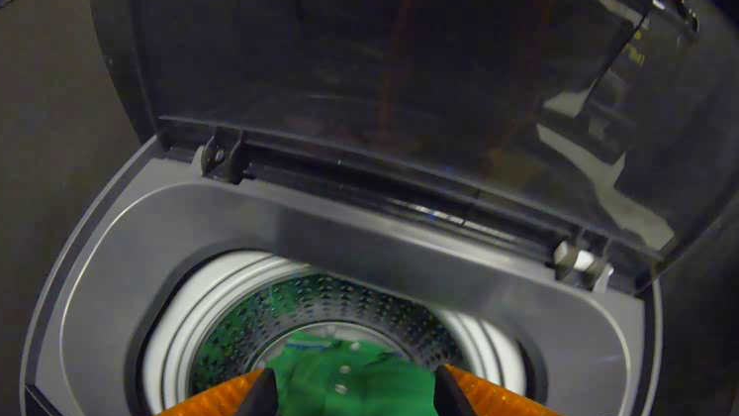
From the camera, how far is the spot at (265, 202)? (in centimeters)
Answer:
22.7 centimetres
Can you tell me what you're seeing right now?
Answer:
I'm looking down into an open top-loading washing machine with a piece of fabric in its drum, and my gripper's two fingers are at the bottom edge of the view.
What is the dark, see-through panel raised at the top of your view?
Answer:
It's the open lid of the washing machine.
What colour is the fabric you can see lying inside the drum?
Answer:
Bright green.
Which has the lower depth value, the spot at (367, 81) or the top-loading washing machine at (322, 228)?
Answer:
the spot at (367, 81)
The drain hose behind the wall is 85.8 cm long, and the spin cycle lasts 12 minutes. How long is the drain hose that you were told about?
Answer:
The drain hose is 85.8 cm long.
